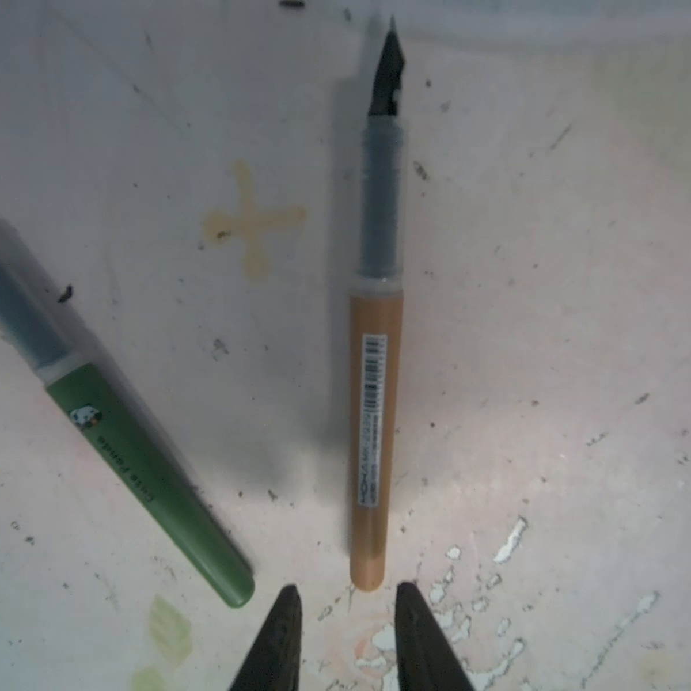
- Cropping steadily from the right border, which object starts losing pixels first: the green pen at (78,387) or the brown pen at (378,291)?
- The brown pen.
- If you walked around to the far side and faced the camera, would the green pen at (78,387) be on your left or right relative to the brown pen at (378,291)?
- Right.
